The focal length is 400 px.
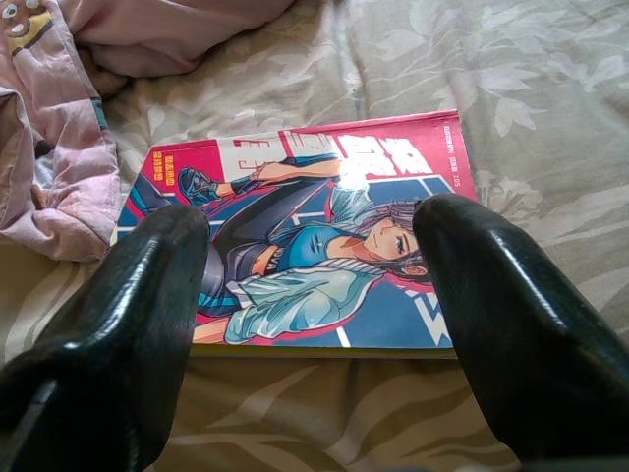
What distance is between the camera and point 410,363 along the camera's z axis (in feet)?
0.499

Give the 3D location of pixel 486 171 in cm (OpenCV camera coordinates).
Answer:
(8.7, -2.9, 19.4)

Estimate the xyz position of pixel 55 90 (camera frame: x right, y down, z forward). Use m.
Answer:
(-0.174, -0.094, 0.265)

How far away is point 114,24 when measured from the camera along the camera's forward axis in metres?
0.288

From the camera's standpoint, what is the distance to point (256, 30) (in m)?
0.330

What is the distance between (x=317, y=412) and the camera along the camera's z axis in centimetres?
15.3

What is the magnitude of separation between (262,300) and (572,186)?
0.495ft

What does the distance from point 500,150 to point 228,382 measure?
0.564 ft

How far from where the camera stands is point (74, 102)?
26.8 cm

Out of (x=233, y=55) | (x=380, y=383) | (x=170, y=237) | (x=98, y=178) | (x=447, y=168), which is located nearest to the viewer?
(x=170, y=237)

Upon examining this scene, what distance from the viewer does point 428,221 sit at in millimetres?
97

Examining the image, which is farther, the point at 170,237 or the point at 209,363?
the point at 209,363

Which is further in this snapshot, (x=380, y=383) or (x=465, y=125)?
(x=465, y=125)

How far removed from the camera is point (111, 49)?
11.70 inches

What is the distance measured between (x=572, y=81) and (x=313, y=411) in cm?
22.4

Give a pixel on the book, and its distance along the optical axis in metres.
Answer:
[314,256], 0.175 metres

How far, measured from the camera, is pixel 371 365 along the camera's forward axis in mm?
154

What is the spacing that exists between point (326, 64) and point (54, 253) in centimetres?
21.2
